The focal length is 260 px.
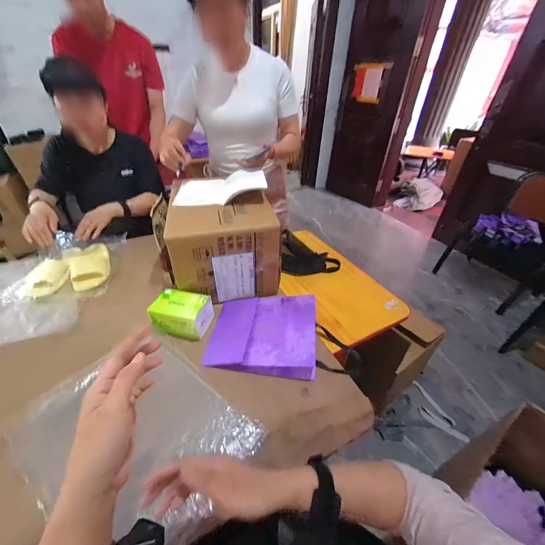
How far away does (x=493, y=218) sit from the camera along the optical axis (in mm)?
1407

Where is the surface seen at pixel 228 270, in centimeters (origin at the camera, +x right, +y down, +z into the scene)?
(-11.7, -0.6, 67.9)

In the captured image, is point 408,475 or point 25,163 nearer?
point 408,475

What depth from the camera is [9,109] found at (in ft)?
5.602

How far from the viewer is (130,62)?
3.733 feet

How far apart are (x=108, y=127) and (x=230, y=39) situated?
1.813ft

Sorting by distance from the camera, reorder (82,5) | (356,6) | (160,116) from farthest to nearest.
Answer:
(356,6) → (160,116) → (82,5)

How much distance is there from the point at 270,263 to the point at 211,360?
0.287 meters

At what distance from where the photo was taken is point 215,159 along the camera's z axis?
101.8cm

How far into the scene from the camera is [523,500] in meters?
0.670

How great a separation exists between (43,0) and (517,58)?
2.617 meters

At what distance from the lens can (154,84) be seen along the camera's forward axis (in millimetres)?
1223

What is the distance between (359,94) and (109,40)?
6.091 feet

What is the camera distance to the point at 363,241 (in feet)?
7.556

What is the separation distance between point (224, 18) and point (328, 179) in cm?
222.7

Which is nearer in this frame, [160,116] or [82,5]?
[82,5]

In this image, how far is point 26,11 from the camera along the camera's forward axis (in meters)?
1.513

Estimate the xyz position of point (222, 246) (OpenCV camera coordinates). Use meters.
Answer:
(-0.123, -0.063, 0.635)

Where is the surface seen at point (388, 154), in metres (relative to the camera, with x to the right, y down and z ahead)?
(0.977, -0.993, 2.182)

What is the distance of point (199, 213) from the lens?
2.227ft

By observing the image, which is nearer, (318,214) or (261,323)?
(261,323)

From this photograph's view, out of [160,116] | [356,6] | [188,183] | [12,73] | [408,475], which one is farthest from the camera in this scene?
[356,6]

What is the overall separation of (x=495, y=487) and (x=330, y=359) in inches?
22.73
